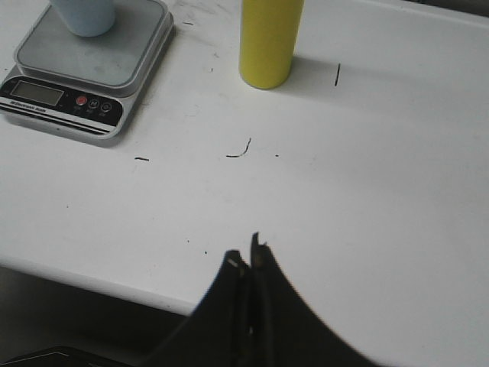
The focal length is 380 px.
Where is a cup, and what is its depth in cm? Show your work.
Position in the image: (89, 18)
Endpoints: (61, 18), (114, 18)
Size in pixels = 114 − 61 = 53 px
Physical size ≈ 5.6 cm
Distance = focal length × physical size ÷ size in pixels = 380 × 5.6 ÷ 53 = 40.2 cm
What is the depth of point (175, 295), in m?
0.344
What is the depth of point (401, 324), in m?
0.341
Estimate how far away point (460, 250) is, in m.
0.376
